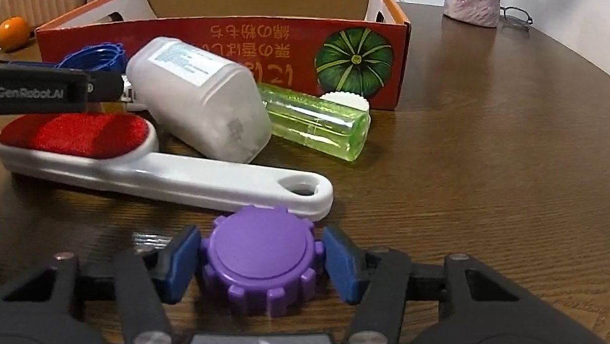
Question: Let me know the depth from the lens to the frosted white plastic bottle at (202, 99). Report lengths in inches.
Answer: 7.4 in.

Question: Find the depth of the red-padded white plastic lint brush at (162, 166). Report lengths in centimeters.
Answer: 18.9 cm.

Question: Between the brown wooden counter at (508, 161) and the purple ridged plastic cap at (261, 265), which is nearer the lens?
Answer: The purple ridged plastic cap.

